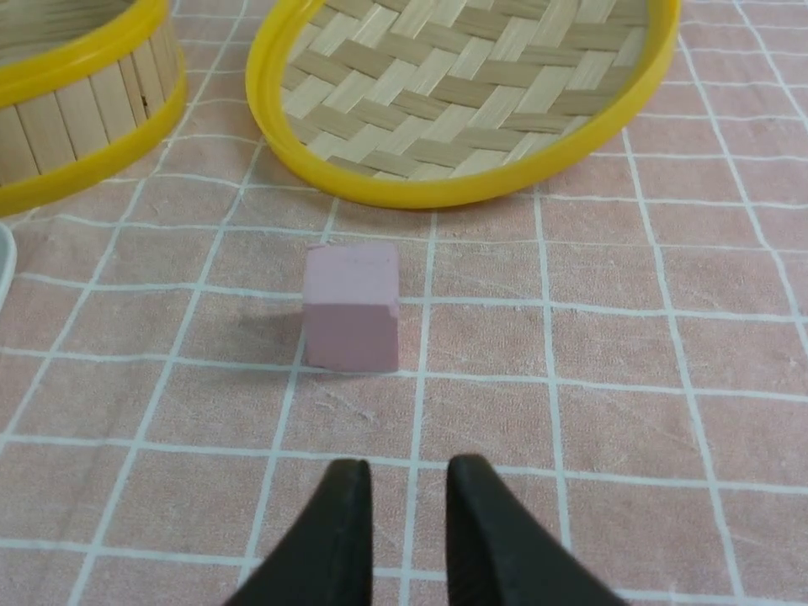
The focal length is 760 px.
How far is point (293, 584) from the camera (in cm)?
8.0
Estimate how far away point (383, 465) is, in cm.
25.8
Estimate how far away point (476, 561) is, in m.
0.091
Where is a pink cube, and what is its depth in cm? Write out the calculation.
Position in the image: (353, 272)
Edges: (351, 246), (351, 371)
Size in pixels = 371 - 246 = 125 px
True size: about 4.7 cm
Distance from the camera = focal length * true size / size in pixels = 760 * 4.7 / 125 = 28.6 cm
